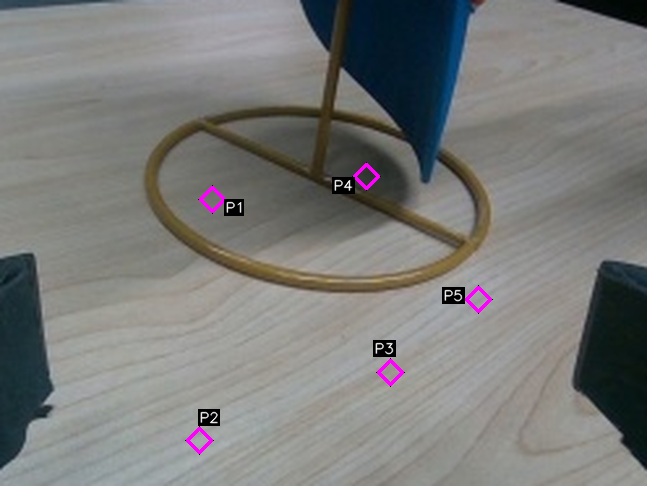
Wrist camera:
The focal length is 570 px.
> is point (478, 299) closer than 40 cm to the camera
Yes
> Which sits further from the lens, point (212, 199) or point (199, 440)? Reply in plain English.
I'd go with point (212, 199).
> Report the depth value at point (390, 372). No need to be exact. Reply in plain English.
Close to 18 cm.
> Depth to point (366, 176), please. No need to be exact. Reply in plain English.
Roughly 29 cm.
